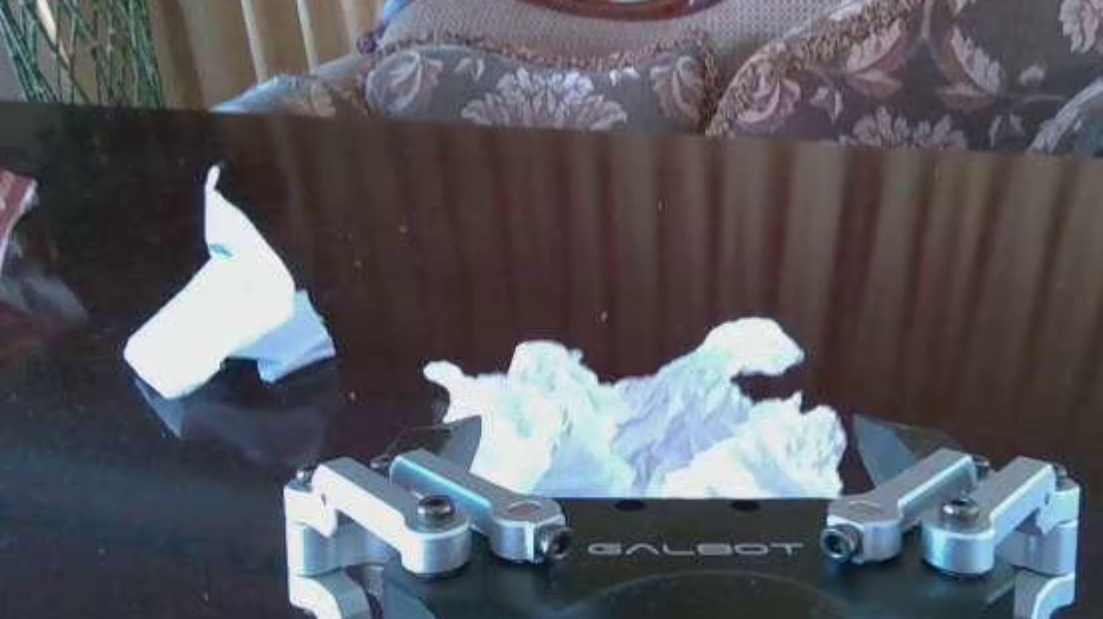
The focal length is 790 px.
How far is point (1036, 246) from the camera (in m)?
0.38
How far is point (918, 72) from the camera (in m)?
1.31
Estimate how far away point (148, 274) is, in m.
0.36
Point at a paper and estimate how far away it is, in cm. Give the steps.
Position in the image: (242, 306)
Edges: (127, 360), (277, 257)
Apparent size = √((277 − 127)² + (360 − 257)²) = 182 px
True size ≈ 6.3 cm
Depth = focal length × true size / apparent size = 790 × 6.3 / 182 = 27.3 cm
